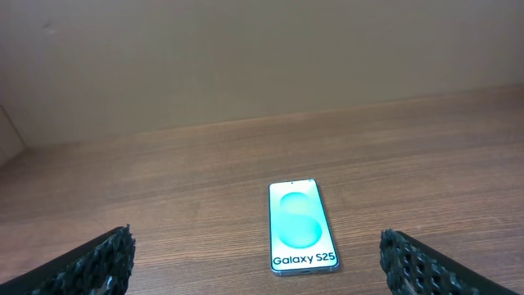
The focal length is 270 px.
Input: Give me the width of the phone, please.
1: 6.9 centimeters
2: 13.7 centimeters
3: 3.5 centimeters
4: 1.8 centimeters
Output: 1
